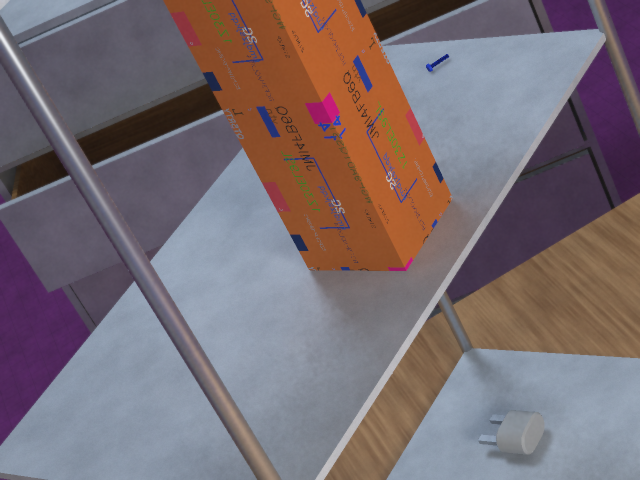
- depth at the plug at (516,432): 125 cm.
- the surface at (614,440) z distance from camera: 123 cm.
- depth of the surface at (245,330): 98 cm.
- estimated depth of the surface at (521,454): 126 cm.
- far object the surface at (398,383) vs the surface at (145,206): The surface at (145,206).
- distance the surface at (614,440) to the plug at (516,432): 7 cm.
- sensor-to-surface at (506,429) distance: 126 cm.
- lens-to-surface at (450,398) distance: 135 cm.
